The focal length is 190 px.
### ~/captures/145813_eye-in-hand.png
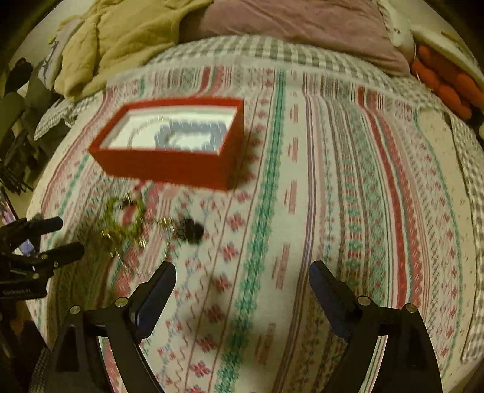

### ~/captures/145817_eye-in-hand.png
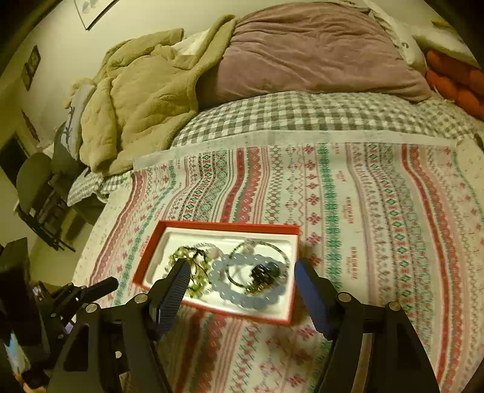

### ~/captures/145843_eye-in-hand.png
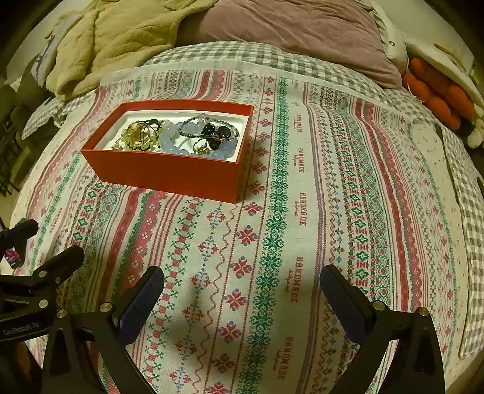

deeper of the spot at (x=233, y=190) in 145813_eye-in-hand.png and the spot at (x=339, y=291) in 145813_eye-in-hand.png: the spot at (x=233, y=190) in 145813_eye-in-hand.png
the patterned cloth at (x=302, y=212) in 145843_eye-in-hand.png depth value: 17.5 cm
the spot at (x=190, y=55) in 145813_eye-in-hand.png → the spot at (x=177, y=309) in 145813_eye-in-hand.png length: 47.7 cm
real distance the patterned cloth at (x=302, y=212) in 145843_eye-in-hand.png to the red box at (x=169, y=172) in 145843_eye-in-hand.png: 12.9 cm
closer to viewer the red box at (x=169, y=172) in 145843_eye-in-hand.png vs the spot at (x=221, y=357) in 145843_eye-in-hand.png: the spot at (x=221, y=357) in 145843_eye-in-hand.png
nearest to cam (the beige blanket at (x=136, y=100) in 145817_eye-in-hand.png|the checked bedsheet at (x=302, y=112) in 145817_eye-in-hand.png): the checked bedsheet
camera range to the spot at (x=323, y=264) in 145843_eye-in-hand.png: 15.2 cm
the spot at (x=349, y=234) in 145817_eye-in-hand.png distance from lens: 20.0 cm
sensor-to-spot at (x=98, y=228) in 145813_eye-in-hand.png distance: 17.6 cm
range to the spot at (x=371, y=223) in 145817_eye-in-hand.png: 19.4 cm
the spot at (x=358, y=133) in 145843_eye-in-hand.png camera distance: 24.3 cm
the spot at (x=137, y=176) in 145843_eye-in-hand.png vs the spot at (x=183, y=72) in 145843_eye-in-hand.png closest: the spot at (x=137, y=176) in 145843_eye-in-hand.png
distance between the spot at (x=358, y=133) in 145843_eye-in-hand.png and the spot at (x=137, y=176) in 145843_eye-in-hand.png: 32.0 cm
